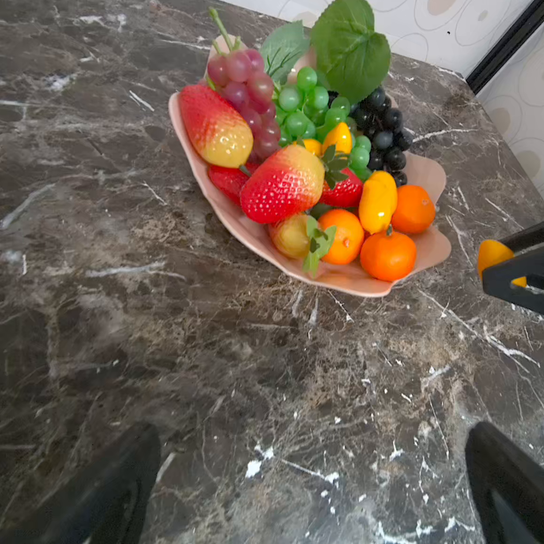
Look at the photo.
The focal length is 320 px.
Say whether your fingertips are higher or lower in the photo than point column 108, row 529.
higher
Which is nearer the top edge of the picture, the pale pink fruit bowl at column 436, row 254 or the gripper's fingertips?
the pale pink fruit bowl at column 436, row 254
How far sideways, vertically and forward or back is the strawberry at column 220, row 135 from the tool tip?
left 56mm, then up 64mm, then forward 152mm
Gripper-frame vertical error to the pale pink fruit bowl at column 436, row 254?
down 26mm
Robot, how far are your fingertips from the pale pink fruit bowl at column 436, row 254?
206mm
